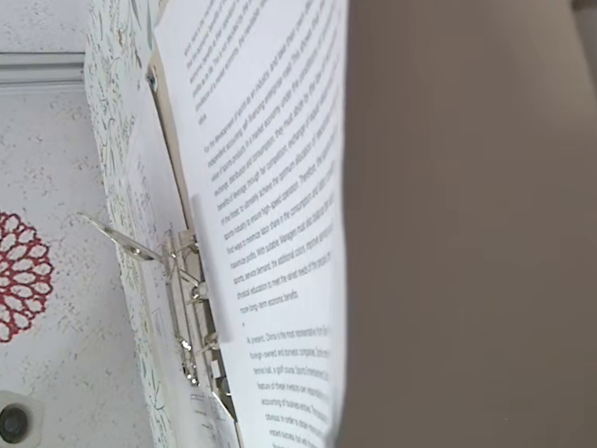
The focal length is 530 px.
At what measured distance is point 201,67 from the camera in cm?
23.4

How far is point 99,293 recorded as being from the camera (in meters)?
0.74

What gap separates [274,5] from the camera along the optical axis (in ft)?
0.54

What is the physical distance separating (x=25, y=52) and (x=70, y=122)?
96 millimetres

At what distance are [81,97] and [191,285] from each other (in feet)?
1.82

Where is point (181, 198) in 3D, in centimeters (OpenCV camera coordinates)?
(-6.7, -1.4, 31.3)

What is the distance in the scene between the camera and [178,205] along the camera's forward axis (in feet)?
1.06

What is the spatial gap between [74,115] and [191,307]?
1.761ft

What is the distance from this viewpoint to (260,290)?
21.1 centimetres

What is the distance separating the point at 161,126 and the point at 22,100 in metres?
0.51

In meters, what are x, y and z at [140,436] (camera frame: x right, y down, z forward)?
(-0.217, 0.279, 0.738)

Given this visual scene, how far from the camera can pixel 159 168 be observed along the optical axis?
35.0 cm

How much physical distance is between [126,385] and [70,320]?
0.11m

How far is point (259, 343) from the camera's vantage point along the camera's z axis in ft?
0.74

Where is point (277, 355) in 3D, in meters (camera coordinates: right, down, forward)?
(-0.008, 0.049, 0.207)

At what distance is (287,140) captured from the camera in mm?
169

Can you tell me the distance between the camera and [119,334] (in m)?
0.75
